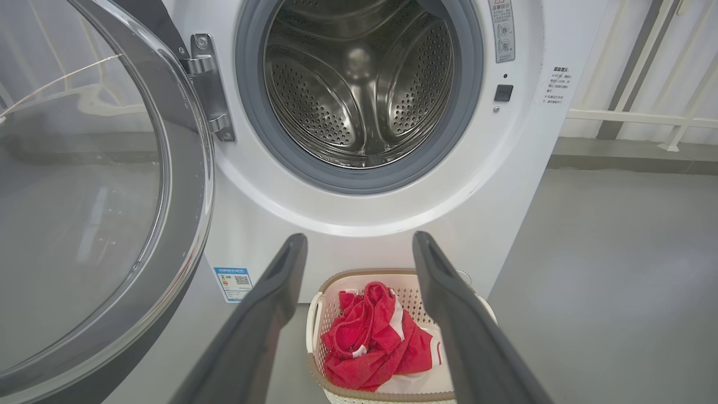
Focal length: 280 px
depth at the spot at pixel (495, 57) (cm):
34.4
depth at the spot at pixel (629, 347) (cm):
52.6
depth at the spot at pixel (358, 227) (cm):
48.9
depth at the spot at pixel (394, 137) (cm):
42.5
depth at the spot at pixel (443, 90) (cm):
38.6
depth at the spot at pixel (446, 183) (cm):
44.4
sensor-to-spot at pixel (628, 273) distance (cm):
69.3
